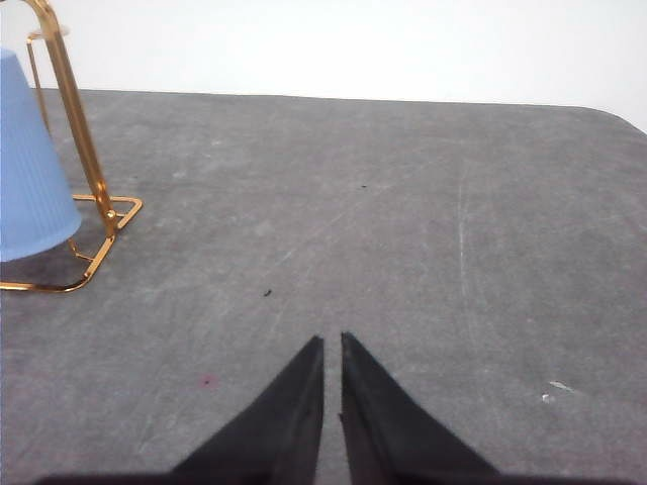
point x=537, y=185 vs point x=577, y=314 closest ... Point x=577, y=314.
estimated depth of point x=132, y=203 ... 40.7 cm.
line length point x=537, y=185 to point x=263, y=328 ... 32.7 cm.
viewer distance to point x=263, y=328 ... 28.5 cm.
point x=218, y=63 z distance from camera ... 66.7 cm.
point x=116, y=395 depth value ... 24.2 cm.
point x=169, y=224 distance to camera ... 38.1 cm.
